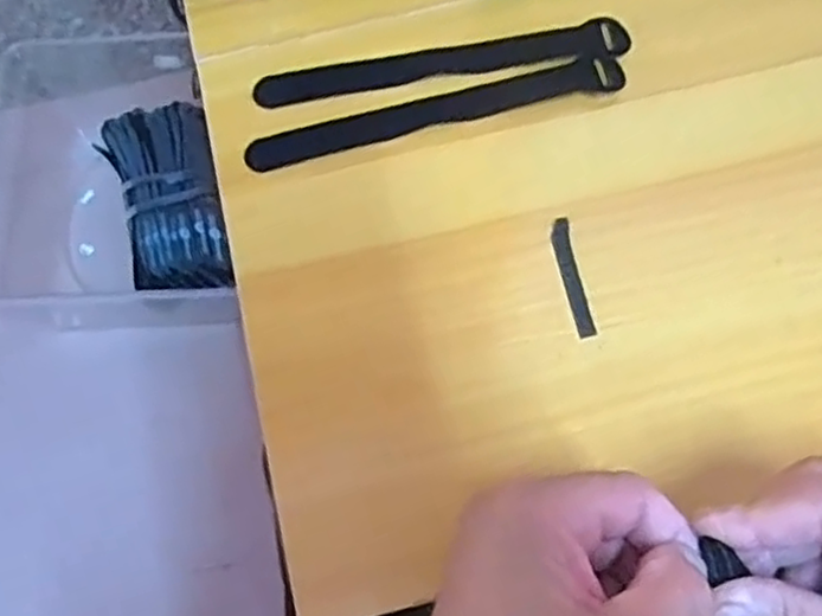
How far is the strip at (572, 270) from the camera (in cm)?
40.8
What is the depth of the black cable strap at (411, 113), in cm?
45.1
